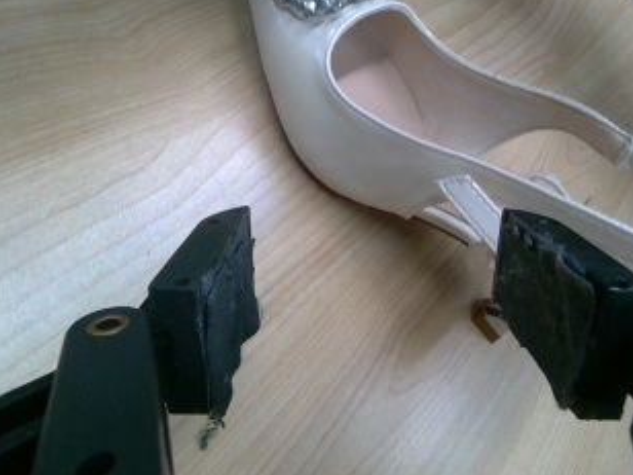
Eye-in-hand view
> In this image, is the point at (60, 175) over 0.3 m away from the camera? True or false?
false
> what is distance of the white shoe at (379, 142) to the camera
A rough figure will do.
0.16 m
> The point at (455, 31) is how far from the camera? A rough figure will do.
0.28 m
